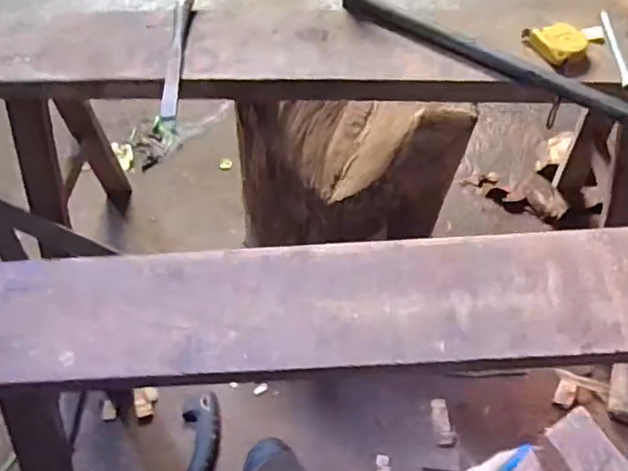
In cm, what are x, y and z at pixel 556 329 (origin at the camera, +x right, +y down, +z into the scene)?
(21.6, 8.3, 52.1)

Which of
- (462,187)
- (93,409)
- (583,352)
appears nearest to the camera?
(583,352)

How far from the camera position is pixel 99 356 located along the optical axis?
52.1 centimetres

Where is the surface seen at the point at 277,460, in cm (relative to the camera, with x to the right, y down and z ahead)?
(-5.5, 34.1, 88.1)

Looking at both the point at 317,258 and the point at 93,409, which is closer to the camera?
the point at 317,258

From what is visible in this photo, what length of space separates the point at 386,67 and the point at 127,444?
71.9 centimetres

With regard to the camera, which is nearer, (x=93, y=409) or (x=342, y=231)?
(x=342, y=231)

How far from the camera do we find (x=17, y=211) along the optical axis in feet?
3.018

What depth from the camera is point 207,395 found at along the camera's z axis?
985mm

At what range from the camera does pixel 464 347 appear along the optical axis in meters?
0.515

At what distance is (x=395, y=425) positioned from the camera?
36.34 inches

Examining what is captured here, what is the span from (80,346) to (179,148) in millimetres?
861

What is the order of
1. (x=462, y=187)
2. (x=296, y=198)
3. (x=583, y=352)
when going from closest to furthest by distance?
(x=583, y=352), (x=296, y=198), (x=462, y=187)

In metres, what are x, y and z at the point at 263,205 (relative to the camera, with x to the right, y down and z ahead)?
(-0.082, -0.049, 0.959)

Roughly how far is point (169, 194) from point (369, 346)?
863 millimetres

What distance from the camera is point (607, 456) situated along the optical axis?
0.821 ft

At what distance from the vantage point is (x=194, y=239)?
4.041ft

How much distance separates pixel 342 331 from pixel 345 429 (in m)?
0.451

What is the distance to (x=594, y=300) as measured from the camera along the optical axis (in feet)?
1.750

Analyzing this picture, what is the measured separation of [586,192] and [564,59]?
52.3 cm

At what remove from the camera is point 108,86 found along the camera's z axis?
75.9 cm

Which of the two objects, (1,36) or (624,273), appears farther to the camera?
(1,36)

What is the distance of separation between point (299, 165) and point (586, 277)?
1.433ft
